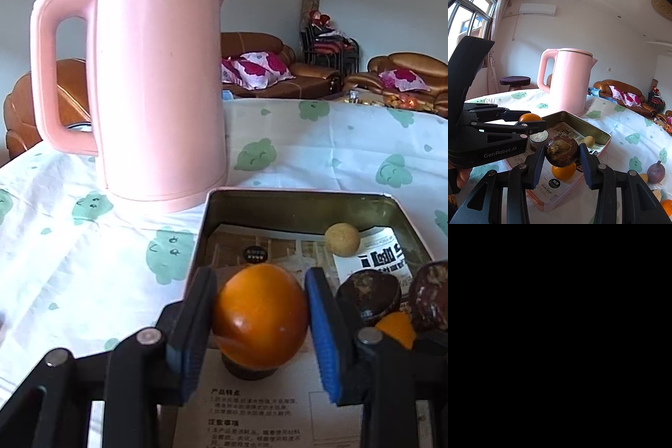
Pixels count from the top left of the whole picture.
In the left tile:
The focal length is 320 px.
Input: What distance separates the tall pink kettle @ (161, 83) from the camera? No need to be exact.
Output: ~24 centimeters.
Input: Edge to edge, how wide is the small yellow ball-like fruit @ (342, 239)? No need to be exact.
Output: ~3 centimeters.
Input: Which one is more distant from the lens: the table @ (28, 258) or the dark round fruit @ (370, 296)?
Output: The table.
